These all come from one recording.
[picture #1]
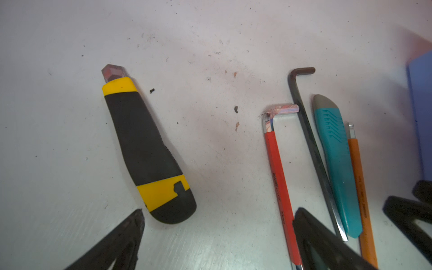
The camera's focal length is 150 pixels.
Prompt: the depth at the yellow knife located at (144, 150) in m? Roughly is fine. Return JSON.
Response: {"result_m": 0.14}

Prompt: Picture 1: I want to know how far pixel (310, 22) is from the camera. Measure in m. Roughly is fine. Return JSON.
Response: {"result_m": 0.24}

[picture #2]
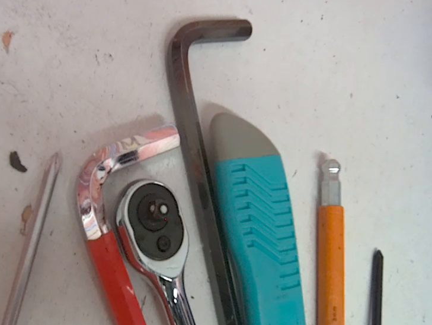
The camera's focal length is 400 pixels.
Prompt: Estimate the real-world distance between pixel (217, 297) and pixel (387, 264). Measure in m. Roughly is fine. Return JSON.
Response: {"result_m": 0.11}

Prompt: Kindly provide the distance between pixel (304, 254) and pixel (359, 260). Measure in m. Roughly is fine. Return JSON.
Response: {"result_m": 0.04}

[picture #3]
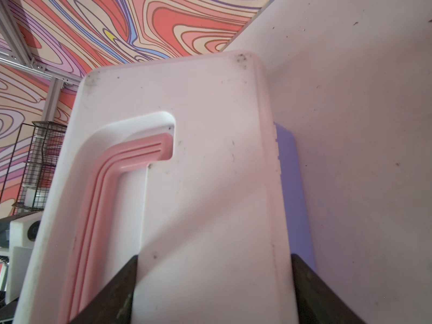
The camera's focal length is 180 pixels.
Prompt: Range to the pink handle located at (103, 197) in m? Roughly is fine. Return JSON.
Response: {"result_m": 0.11}

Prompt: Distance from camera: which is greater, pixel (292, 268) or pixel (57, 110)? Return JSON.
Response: {"result": "pixel (57, 110)"}

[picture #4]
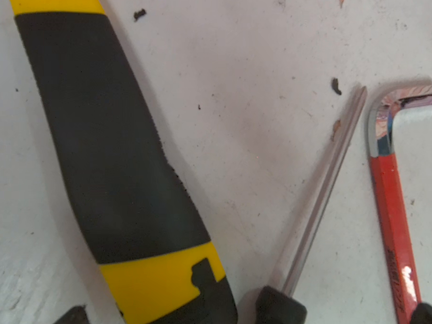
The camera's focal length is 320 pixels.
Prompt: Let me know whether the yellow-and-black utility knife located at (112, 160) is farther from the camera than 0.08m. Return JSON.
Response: {"result": true}

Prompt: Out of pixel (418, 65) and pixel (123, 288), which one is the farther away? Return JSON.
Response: {"result": "pixel (418, 65)"}

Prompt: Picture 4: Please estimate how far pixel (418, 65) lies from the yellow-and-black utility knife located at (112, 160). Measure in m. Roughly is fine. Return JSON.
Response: {"result_m": 0.16}

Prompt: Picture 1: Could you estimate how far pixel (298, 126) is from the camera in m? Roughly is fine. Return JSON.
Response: {"result_m": 0.19}

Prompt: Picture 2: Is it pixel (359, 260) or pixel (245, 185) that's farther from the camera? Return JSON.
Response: {"result": "pixel (359, 260)"}

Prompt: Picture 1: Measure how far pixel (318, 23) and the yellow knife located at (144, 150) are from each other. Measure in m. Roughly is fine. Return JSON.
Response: {"result_m": 0.32}

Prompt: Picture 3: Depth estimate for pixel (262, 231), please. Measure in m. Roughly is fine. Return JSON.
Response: {"result_m": 0.08}

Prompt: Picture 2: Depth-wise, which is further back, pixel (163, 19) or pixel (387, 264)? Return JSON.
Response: {"result": "pixel (387, 264)"}

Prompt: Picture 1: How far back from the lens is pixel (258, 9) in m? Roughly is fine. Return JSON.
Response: {"result_m": 0.23}

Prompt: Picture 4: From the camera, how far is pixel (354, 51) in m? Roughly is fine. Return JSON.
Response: {"result_m": 0.16}

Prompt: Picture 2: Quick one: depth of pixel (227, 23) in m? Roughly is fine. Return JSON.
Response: {"result_m": 0.19}

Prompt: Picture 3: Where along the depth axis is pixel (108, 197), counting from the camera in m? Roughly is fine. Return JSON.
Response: {"result_m": 0.11}

